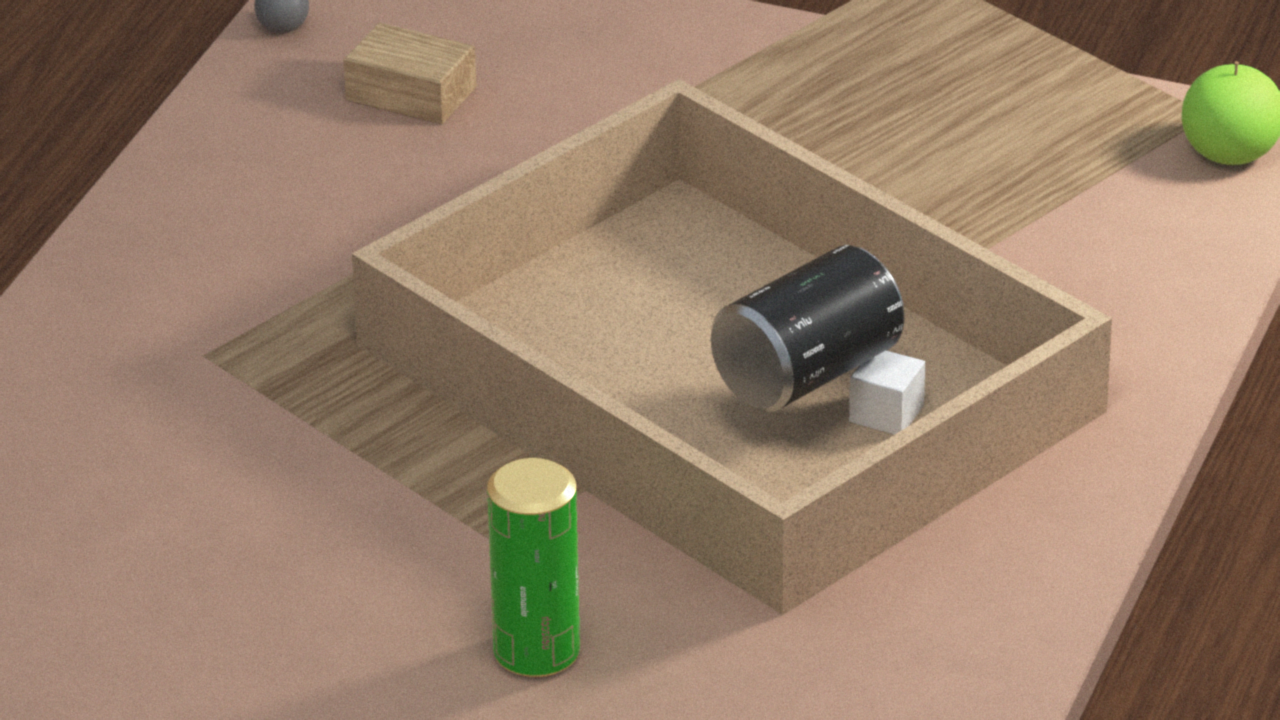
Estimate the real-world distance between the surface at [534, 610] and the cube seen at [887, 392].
approx. 1.1 feet
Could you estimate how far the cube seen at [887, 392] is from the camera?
approx. 10.5 feet
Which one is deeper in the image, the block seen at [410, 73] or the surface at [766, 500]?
the block seen at [410, 73]
